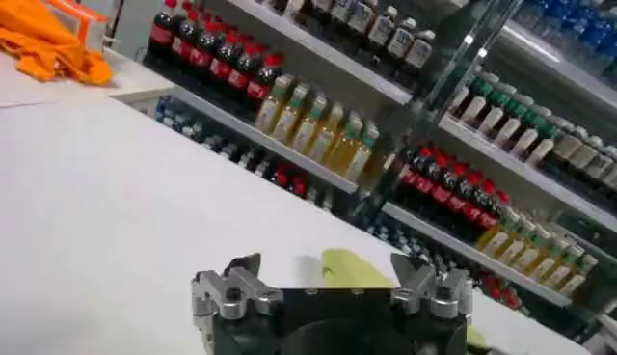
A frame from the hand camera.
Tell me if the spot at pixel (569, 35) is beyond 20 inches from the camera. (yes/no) Yes.
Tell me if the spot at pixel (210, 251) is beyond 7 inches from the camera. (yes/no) Yes.
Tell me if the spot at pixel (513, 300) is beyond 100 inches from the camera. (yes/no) No.
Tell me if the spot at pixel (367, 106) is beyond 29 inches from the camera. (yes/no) Yes.
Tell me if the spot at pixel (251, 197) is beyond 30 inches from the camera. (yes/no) No.
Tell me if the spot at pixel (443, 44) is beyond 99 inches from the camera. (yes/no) No.
